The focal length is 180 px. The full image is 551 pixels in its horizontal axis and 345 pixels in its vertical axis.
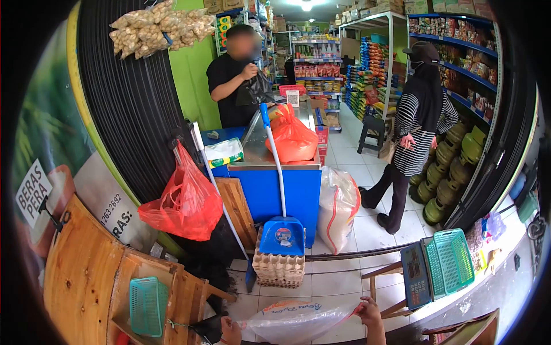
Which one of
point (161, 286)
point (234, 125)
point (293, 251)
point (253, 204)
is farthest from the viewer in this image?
point (234, 125)

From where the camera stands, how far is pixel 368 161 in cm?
210.9

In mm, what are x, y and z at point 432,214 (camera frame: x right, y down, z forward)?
(1467, 343, 1225)

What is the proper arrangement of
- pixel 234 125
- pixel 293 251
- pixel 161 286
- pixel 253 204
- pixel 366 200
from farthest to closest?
pixel 366 200, pixel 234 125, pixel 253 204, pixel 293 251, pixel 161 286

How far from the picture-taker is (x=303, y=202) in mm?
1000

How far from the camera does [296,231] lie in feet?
3.438

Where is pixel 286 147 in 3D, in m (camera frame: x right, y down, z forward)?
(0.019, -0.147, 0.811)

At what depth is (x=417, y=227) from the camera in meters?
1.289

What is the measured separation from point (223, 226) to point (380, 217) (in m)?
1.331

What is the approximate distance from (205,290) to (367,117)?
9.469ft

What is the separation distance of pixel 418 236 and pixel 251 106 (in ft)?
5.880

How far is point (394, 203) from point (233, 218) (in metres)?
1.211

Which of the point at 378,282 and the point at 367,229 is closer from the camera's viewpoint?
the point at 378,282

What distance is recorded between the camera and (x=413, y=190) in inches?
62.86

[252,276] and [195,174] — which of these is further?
[252,276]

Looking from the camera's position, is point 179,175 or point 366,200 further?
point 366,200

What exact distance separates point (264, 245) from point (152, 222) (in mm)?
652

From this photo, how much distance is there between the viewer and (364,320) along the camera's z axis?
42.0 cm

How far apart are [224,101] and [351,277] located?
5.345 feet

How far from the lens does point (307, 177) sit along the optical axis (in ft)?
2.804

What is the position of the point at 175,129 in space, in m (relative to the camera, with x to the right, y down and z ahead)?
(-0.418, -0.193, 0.580)

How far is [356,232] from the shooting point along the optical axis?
142.3 centimetres

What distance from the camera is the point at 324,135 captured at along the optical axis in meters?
1.564
